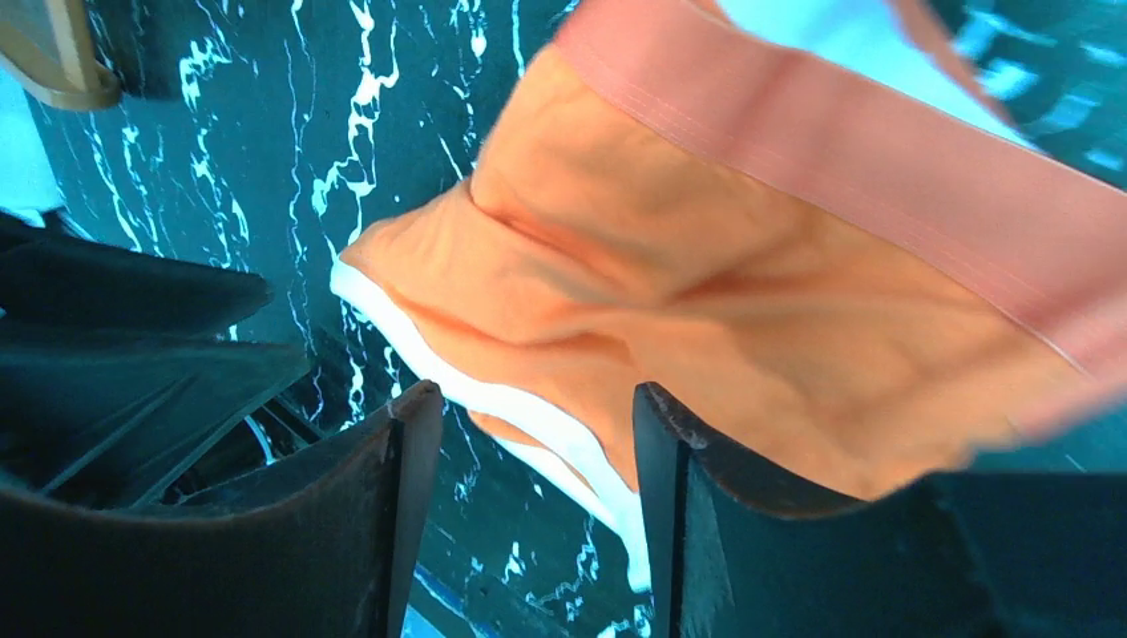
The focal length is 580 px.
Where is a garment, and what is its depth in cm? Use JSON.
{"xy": [760, 222], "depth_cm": 14.4}
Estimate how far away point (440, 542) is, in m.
0.370
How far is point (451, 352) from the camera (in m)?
0.223
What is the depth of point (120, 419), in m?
0.174
